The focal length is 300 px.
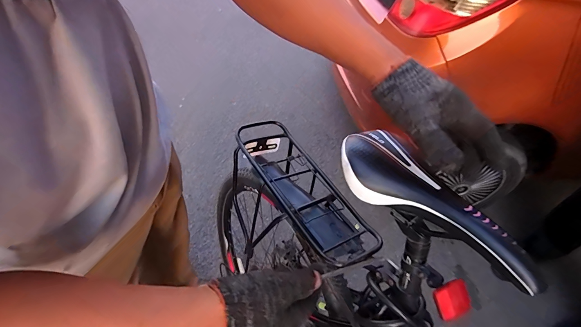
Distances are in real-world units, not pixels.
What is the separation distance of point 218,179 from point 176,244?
730 mm

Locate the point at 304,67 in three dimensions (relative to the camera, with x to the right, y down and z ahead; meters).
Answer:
(0.095, -0.658, 2.079)

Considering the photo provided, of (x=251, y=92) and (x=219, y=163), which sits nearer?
(x=219, y=163)

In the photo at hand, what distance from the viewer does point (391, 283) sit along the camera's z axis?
46.5cm

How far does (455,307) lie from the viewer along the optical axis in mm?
372

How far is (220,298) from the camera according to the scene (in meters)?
0.317

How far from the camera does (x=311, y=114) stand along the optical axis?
185.0cm

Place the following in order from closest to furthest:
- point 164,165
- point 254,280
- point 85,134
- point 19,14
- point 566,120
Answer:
point 19,14 → point 85,134 → point 254,280 → point 164,165 → point 566,120

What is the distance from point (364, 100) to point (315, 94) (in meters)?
0.902

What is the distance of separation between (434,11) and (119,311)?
0.959 meters

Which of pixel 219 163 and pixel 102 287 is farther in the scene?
pixel 219 163

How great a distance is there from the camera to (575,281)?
1.454 meters

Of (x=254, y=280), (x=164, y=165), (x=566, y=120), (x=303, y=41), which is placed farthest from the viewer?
(x=566, y=120)

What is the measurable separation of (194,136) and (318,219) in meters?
1.209

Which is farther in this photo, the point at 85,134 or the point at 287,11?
the point at 287,11

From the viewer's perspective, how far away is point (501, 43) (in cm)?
94.7

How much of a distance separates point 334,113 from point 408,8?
1.030 m

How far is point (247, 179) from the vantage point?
2.582ft

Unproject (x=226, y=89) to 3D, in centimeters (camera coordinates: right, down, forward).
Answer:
(-40.9, -47.3, 193.5)

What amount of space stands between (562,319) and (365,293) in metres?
1.031

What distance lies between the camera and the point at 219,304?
0.312 m

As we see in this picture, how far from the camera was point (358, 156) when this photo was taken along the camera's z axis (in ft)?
1.373

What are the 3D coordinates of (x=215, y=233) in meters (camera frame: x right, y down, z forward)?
(-0.321, 0.299, 1.300)
